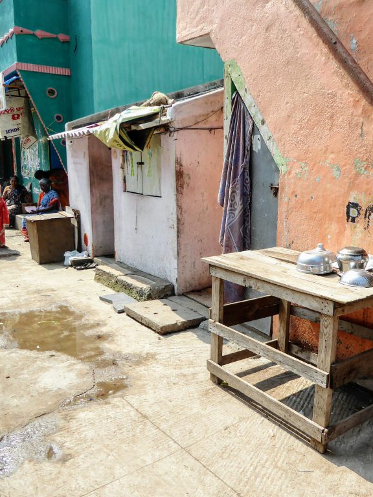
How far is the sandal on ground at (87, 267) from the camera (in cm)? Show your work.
Opposite edges: (74, 268), (97, 265)
Actual size: about 39.9 cm
Size in the image = sqrt((97 - 74)^2 + (268 - 265)^2) = 23 px
Focal length: about 450 px
Depth = focal length * actual size / size in the image = 450 * 39.9 / 23 = 780.7 cm
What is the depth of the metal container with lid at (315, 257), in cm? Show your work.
Opposite edges: (296, 260), (334, 260)
Actual size: about 27.2 cm
Size in the image = 334 - 296 = 38 px
Depth = focal length * actual size / size in the image = 450 * 27.2 / 38 = 322.1 cm
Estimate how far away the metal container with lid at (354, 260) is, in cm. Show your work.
Opposite edges: (336, 259), (368, 259)
Actual size: about 22.9 cm
Size in the image = 368 - 336 = 32 px
Depth = focal length * actual size / size in the image = 450 * 22.9 / 32 = 322.0 cm
